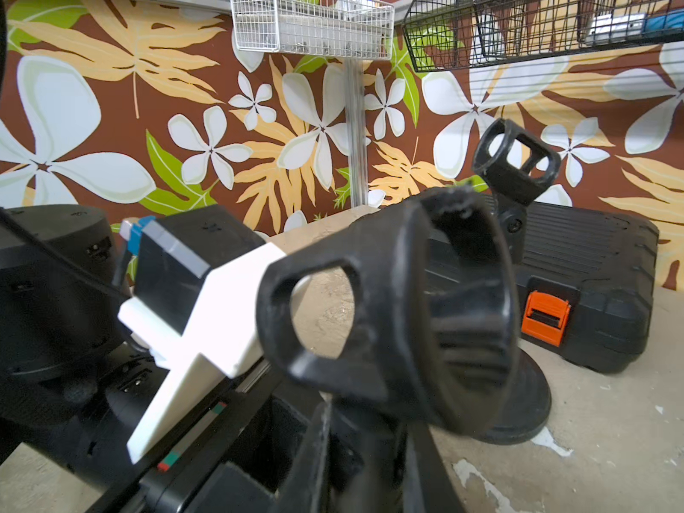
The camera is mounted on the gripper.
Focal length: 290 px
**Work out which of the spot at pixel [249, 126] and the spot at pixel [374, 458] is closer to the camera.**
The spot at pixel [374, 458]

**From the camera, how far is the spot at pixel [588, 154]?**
421 mm

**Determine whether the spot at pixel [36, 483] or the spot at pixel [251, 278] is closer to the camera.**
The spot at pixel [251, 278]

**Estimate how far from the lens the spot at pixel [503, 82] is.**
480 mm

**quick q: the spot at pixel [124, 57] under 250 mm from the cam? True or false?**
False

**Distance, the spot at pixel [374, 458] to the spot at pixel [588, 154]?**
552 mm

